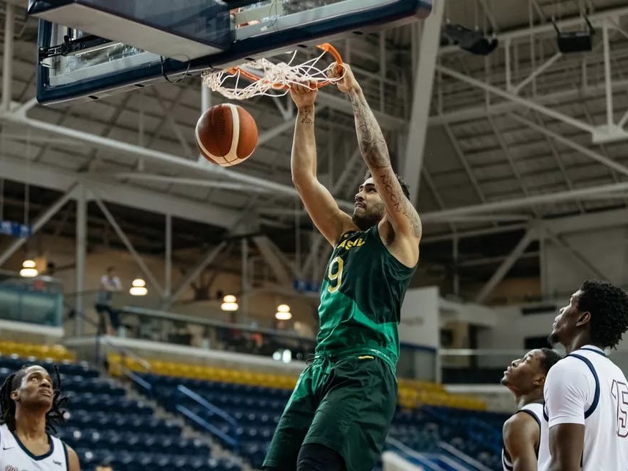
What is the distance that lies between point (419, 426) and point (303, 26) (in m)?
17.7

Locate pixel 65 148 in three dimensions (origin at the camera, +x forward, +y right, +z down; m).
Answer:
(23.30, -5.00, -1.76)

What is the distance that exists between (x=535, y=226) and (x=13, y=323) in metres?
14.2

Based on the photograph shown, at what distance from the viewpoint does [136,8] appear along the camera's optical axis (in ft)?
15.5

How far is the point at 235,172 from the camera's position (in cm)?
2346

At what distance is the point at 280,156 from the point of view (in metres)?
25.6

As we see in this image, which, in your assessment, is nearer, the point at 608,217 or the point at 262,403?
the point at 262,403

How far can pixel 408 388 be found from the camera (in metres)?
24.4

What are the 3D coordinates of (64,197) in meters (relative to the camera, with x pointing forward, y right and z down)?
(23.57, -5.09, -0.78)

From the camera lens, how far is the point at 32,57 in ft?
69.9

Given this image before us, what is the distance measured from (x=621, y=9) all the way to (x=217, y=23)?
57.8 feet

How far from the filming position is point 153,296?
27.9m

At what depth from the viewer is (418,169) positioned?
74.3ft

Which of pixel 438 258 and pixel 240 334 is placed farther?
pixel 438 258

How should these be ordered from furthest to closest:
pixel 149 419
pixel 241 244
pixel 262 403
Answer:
pixel 241 244, pixel 262 403, pixel 149 419

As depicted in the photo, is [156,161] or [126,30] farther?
[156,161]

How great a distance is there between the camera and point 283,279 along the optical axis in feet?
91.0

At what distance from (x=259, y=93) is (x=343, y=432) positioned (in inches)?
89.9

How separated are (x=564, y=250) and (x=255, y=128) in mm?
22587

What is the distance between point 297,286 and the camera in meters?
23.9

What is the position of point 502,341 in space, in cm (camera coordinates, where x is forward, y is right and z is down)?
(2777, 452, 254)

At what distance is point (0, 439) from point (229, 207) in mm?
21569

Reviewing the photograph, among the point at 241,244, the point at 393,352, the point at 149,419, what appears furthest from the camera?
the point at 241,244
